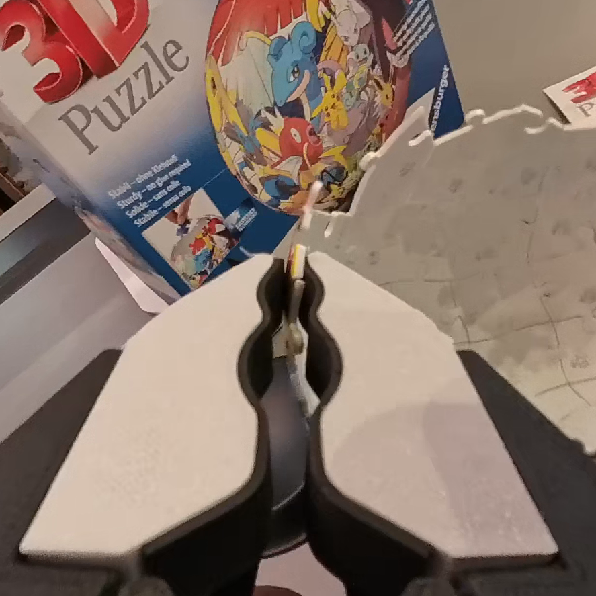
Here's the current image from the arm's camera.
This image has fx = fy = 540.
- What's the camera's distance to the puzzle box at 205,6, in inches? Roughly is fine. Digits only.
= 8
- The spot at 557,539 or the spot at 336,241, which one's closer?
= spot at 557,539
- distance from camera to the partly built puzzle ball shell at 519,250, in inches? Roughly is fine. Digits only.
= 7
- which one is more distant the spot at 510,73 or the spot at 341,39
= spot at 510,73
- hey which is further back, the spot at 441,435 or the spot at 284,398
= spot at 284,398
- Is the spot at 252,314 less than 3 inches out from the lens? Yes or no?
= No
